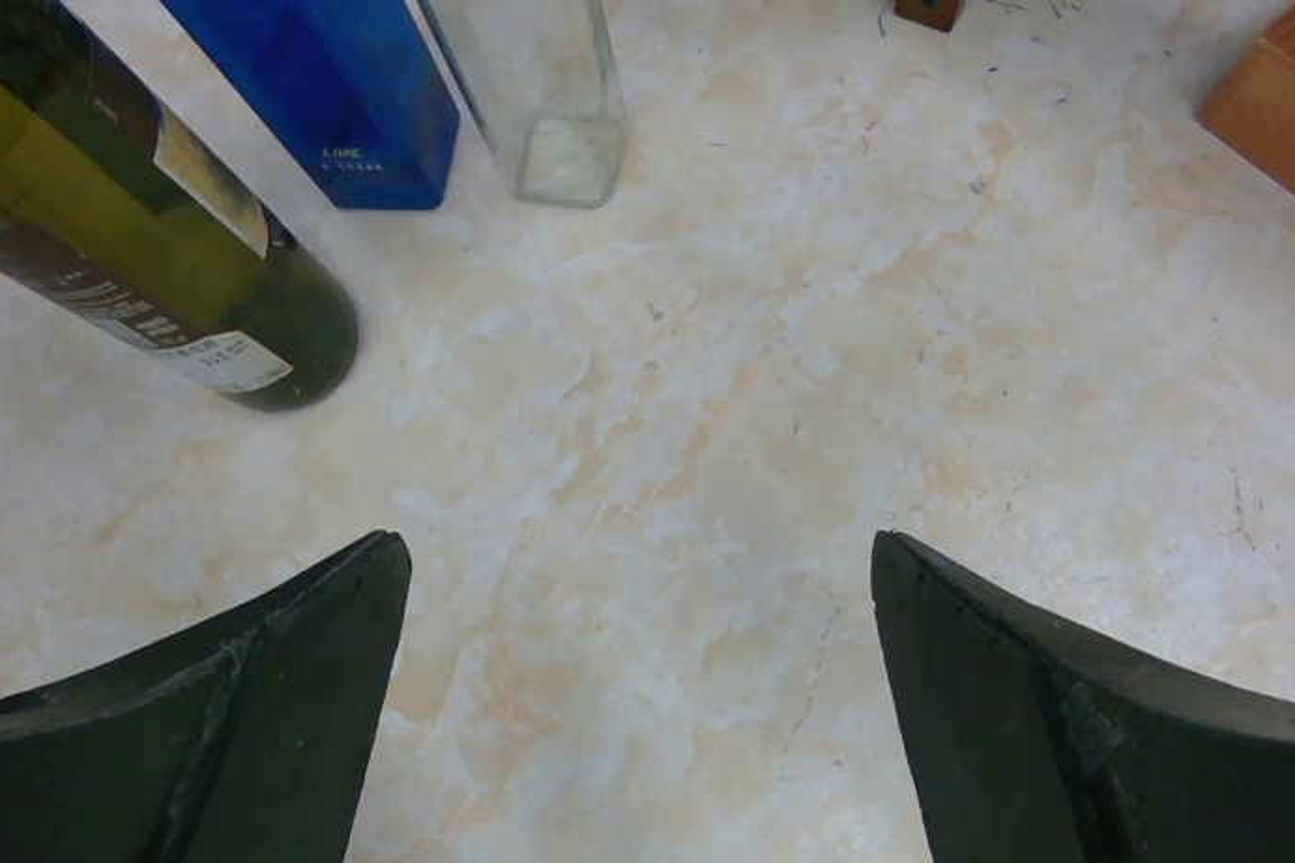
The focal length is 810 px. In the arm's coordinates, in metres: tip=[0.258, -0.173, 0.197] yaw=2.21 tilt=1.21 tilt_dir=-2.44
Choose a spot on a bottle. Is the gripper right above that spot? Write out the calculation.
Bottle: at (2, 135)
Going straight down, the gripper lands at: (715, 648)
Gap right in the picture ≈ -0.168 m
Gap up in the picture ≈ 0.115 m
Picture right, in the arm's axes = (cos(yaw), sin(yaw)) = (cos(2.21), sin(2.21)) = (-0.597, 0.803)
Picture up, in the arm's axes = (-sin(yaw), cos(yaw)) = (-0.803, -0.597)
Move = gap right × picture right + gap up × picture up = -0.168 × (-0.597, 0.803) + 0.115 × (-0.803, -0.597) = (0.008, -0.204) m
Target = tip + move = (0.258, -0.173) + (0.008, -0.204) = (0.266, -0.377) m
Distance to move = √(0.008² + (-0.204)²) = 0.204 m
Lined up (within 0.02 m)? 0.204 ≥ 0.02, so no
